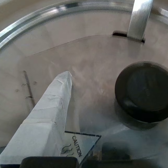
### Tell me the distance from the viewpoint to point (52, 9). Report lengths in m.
0.13 m.

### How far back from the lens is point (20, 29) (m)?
0.12 m.

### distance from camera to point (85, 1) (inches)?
6 in.

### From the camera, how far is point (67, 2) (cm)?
15 cm.

